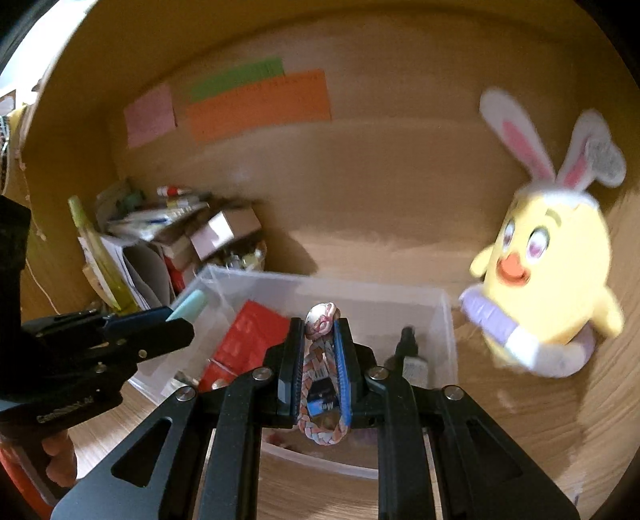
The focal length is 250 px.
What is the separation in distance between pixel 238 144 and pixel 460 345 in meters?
0.369

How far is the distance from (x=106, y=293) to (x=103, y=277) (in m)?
0.044

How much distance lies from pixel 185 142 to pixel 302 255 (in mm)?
258

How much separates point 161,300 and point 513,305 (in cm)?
42.1

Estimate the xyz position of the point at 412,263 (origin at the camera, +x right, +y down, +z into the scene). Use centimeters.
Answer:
(13.2, -0.3, 31.8)

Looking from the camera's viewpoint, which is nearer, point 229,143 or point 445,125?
point 445,125

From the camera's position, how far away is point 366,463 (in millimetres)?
150

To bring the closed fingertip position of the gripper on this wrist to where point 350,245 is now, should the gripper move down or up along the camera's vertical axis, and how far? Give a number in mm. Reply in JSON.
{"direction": "up", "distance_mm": 64}

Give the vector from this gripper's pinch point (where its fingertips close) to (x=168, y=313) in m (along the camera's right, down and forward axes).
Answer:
(-0.104, -0.003, 0.019)

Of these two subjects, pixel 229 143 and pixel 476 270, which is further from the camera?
pixel 229 143

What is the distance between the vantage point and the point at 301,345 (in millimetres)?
98

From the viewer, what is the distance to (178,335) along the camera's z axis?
129 millimetres

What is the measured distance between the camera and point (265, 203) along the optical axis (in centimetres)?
33.4

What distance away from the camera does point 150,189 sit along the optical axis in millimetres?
381

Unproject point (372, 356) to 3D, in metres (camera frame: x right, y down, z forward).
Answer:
(0.023, 0.036, 0.093)

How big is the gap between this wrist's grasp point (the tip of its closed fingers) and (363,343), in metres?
0.145

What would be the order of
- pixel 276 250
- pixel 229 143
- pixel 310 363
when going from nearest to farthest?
1. pixel 310 363
2. pixel 229 143
3. pixel 276 250

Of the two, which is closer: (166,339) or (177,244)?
(166,339)

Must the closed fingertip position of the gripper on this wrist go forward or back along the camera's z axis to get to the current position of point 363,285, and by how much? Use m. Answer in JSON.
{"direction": "forward", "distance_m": 0.095}

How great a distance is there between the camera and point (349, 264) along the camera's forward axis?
350 mm

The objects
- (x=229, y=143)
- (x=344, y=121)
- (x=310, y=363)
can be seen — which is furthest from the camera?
(x=229, y=143)

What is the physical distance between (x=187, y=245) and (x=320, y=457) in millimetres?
303

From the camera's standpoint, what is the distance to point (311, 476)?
0.146 meters

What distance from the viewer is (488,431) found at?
0.151ft

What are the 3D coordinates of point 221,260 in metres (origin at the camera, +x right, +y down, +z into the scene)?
(-0.125, -0.007, 0.312)

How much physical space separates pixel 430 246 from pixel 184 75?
42.6cm

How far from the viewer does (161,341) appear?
0.385ft
